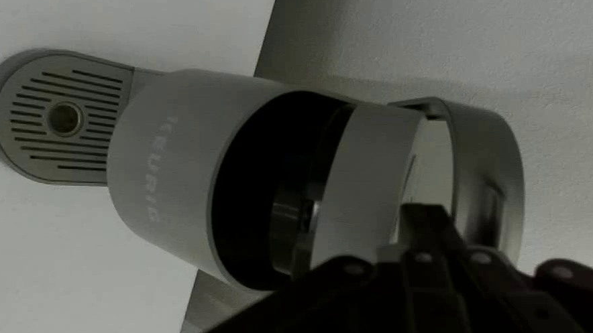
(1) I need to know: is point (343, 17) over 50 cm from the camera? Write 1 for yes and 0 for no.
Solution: 1
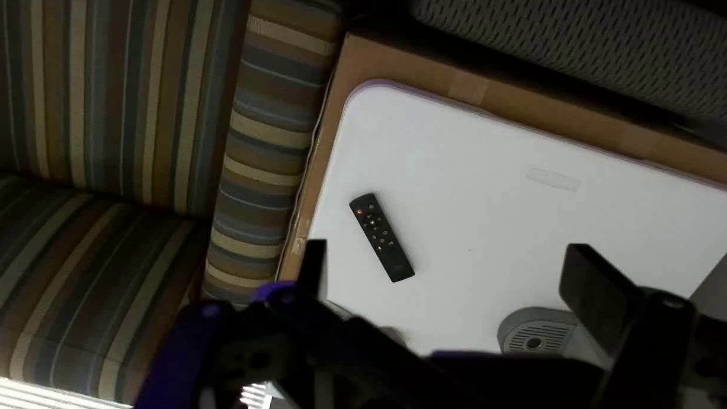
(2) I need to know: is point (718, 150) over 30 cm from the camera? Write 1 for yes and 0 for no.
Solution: 1
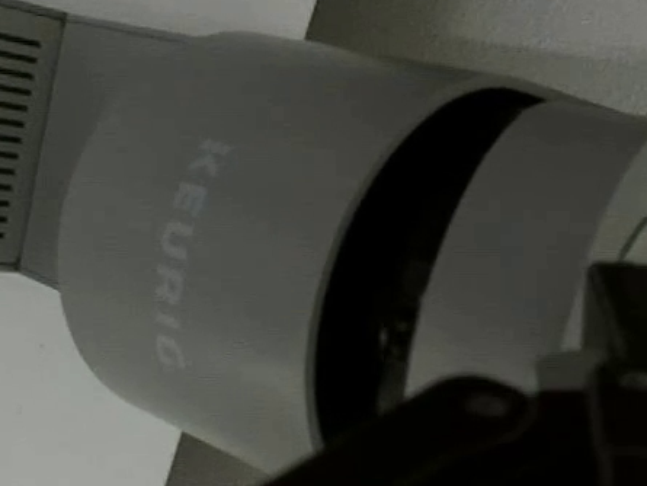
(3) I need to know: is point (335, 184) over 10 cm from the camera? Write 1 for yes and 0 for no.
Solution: 1
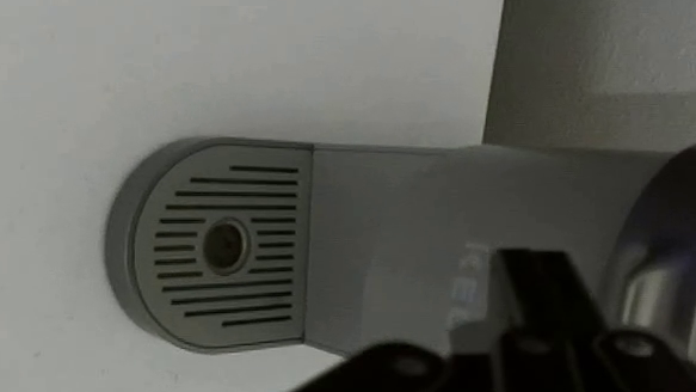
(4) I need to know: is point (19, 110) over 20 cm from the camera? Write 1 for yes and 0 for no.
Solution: 1
